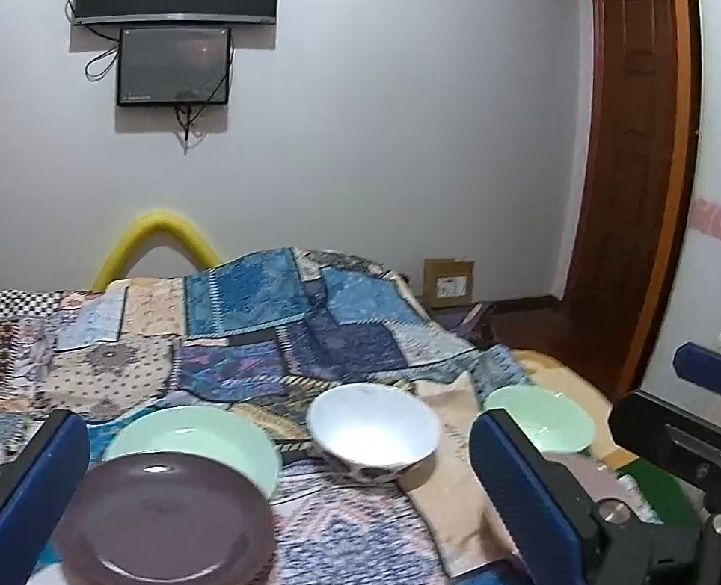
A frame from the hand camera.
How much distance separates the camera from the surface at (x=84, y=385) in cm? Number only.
62
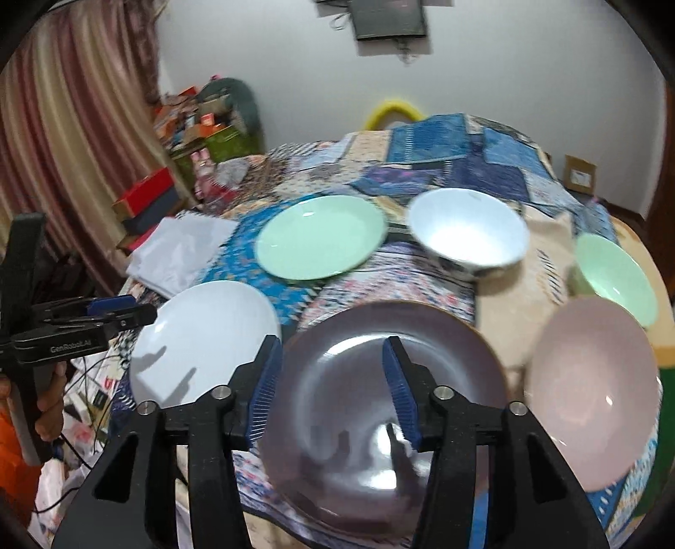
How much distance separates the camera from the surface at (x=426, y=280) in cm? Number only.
26
